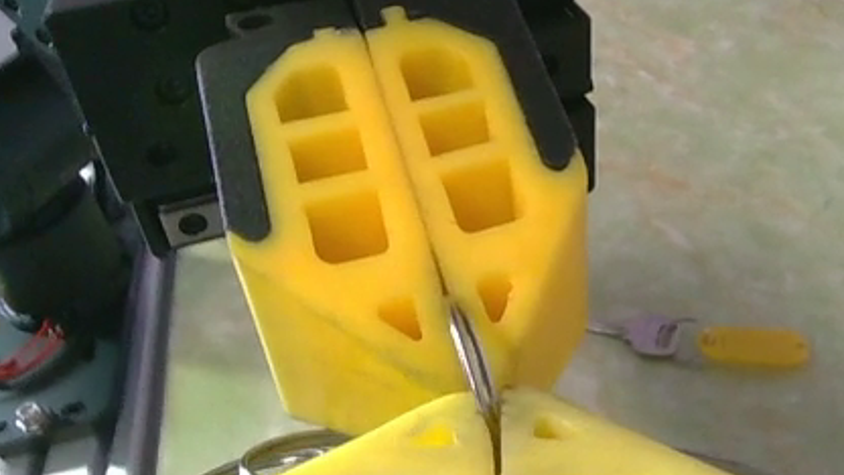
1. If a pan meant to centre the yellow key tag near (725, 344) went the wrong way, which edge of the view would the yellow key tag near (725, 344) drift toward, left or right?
right
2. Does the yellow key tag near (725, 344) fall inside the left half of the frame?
no
